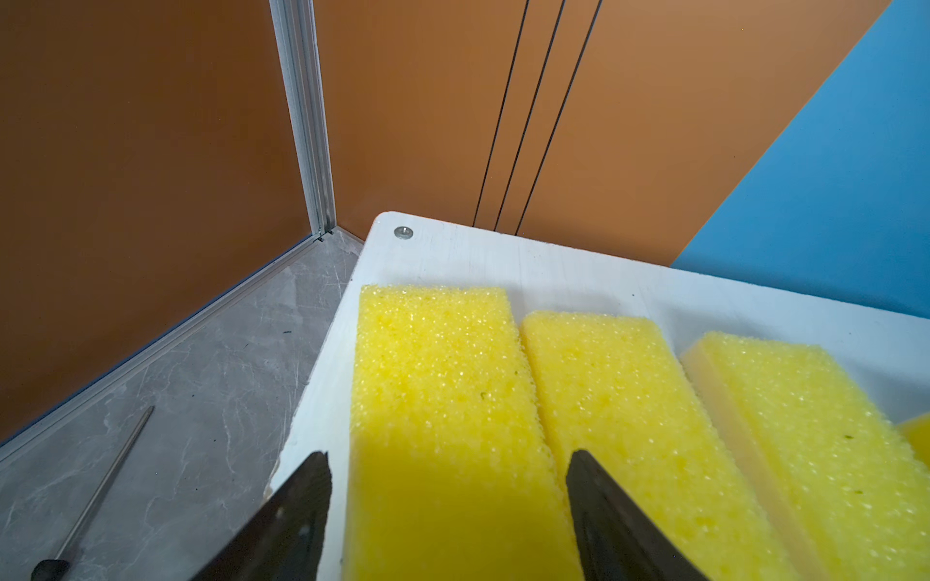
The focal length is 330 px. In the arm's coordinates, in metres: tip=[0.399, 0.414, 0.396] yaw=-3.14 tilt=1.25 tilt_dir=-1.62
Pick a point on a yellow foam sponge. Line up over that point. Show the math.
Yellow foam sponge: pixel (457, 509)
Going straight down, the gripper lands at: (454, 478)
Error right in the image ≈ 0.001 m
Error up in the image ≈ -0.008 m
Image right, in the arm's axes = (cos(yaw), sin(yaw)) = (cos(-3.14), sin(-3.14)) = (-1.000, -0.002)
Image up, in the arm's axes = (-sin(yaw), cos(yaw)) = (0.002, -1.000)
Move = error right · image right + error up · image up = 0.001 · (-1.000, -0.002) + (-0.008) · (0.002, -1.000) = (-0.001, 0.008) m
Target = tip + move = (0.399, 0.414) + (-0.001, 0.008) = (0.398, 0.422) m
Distance to move = √((-0.001)² + 0.008²) = 0.008 m
Lined up before moving (within 0.02 m)? 0.008 < 0.02, so yes
